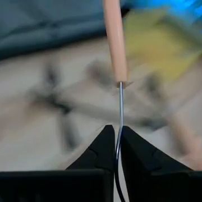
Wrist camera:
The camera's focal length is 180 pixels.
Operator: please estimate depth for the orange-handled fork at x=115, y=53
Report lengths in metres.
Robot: 0.108 metres
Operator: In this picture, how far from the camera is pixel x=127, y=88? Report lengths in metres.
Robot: 0.358 metres
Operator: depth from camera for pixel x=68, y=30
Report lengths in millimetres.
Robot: 406 millimetres
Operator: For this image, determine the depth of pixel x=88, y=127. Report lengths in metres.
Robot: 0.270 metres
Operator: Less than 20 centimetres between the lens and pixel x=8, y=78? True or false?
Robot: False
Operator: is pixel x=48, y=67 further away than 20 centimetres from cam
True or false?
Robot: True
